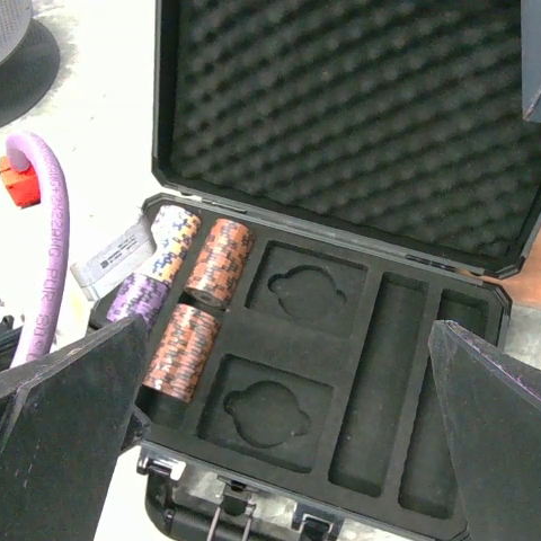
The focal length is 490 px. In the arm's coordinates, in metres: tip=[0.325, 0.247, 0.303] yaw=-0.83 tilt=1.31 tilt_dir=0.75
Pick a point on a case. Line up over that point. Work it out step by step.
Case: at (346, 138)
Spot straight below the gripper: (310, 431)
Error right in the image ≈ 0.031 m
Error up in the image ≈ 0.225 m
Image right, in the arm's axes = (cos(yaw), sin(yaw)) = (cos(-0.83), sin(-0.83)) = (0.675, -0.738)
Image up, in the arm's axes = (-sin(yaw), cos(yaw)) = (0.738, 0.675)
Move = error right · image right + error up · image up = 0.031 · (0.675, -0.738) + 0.225 · (0.738, 0.675) = (0.187, 0.129) m
New position = tip + move = (0.325, 0.247) + (0.187, 0.129) = (0.512, 0.376) m
Distance to move = √(0.187² + 0.129²) = 0.227 m
Already lined up (within 0.02 m)? 0.227 ≥ 0.02, so no
